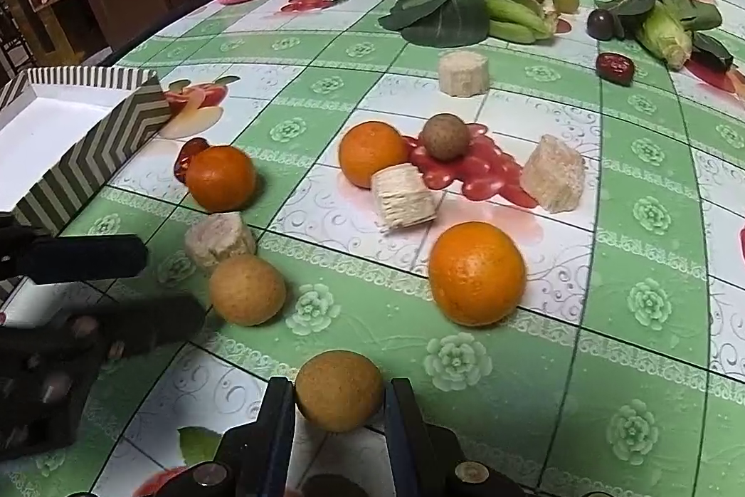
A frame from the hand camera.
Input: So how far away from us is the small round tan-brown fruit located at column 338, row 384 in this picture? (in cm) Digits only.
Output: 11.3
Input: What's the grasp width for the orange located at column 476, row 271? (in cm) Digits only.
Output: 3.1
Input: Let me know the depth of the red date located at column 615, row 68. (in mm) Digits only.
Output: 210
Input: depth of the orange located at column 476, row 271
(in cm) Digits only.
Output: 12.8
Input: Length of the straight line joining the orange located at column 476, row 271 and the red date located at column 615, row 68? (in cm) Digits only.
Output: 20.2
